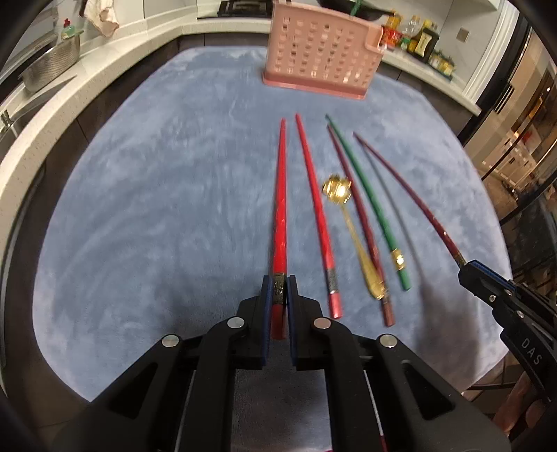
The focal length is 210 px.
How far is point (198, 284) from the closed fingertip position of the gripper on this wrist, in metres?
0.06

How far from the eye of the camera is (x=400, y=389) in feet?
0.13

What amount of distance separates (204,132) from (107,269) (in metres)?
0.18

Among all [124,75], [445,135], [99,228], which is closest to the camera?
[99,228]

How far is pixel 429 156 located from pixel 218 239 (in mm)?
335

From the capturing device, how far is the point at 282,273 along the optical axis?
0.14 m

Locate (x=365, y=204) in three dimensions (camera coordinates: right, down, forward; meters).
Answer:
(0.086, -0.021, 0.202)

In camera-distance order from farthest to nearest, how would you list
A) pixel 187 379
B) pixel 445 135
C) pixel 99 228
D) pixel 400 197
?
pixel 445 135 → pixel 400 197 → pixel 99 228 → pixel 187 379

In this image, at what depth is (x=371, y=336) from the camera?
0.14m

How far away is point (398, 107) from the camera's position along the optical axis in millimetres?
338

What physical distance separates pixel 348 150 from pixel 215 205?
0.539 feet

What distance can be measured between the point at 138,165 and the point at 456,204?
412 millimetres

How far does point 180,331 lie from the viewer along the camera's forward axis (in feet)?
0.42

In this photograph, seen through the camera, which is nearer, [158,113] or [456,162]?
[158,113]

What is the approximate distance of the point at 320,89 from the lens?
0.972ft

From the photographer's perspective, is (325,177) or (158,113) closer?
(325,177)

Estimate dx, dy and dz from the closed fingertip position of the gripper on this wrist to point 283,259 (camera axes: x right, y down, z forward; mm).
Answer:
(3, -11, 16)

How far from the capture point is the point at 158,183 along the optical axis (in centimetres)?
17.9

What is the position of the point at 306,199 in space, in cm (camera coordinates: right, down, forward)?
(2.5, -2.4, 19.3)

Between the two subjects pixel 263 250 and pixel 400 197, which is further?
pixel 400 197

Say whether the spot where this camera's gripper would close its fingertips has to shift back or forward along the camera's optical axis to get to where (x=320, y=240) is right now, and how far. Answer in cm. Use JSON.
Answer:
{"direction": "forward", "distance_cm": 4.5}

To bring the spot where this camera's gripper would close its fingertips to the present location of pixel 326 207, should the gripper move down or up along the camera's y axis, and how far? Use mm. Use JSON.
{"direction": "up", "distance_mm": 51}

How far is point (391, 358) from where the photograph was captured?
5.2 centimetres

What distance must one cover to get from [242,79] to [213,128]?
14.4 cm

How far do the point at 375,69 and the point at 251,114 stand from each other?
0.23 m

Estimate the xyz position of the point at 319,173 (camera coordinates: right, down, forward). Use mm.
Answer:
(41, -53, 211)

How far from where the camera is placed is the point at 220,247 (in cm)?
16.1
